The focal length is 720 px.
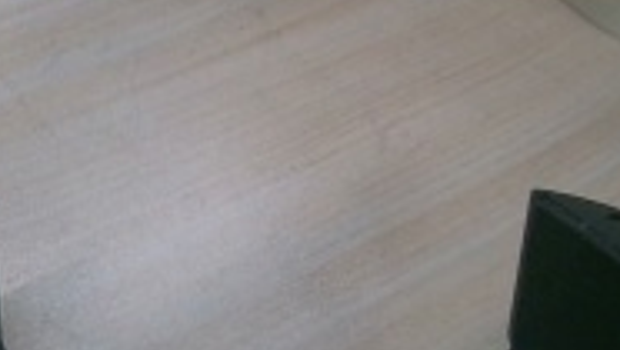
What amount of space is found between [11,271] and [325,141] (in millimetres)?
62

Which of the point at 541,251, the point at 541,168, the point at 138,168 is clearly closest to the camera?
the point at 541,251

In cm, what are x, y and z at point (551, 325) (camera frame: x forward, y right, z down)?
(9.7, 3.0, 1.9)

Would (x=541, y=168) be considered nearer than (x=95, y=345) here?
No

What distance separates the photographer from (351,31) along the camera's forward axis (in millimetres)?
153

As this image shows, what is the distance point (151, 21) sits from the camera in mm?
140

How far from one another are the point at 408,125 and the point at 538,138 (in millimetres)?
27

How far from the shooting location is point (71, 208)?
0.118 m

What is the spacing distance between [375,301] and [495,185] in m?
0.036

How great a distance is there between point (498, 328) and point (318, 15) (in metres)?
0.070

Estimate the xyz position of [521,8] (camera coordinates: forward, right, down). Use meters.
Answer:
(0.170, 0.045, -0.037)

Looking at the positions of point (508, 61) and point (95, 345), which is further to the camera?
point (508, 61)

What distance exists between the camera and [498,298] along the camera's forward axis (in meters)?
0.136

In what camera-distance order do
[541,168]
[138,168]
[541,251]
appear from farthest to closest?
[541,168] > [138,168] > [541,251]

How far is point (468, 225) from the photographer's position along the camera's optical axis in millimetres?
141

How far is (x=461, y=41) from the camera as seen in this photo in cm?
16.1

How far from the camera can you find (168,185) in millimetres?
126

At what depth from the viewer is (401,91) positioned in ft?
0.492

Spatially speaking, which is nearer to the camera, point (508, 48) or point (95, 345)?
point (95, 345)

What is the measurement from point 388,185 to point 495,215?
21mm

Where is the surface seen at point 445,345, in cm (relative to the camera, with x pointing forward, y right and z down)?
(12.8, 2.2, 2.9)

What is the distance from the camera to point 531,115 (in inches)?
6.18
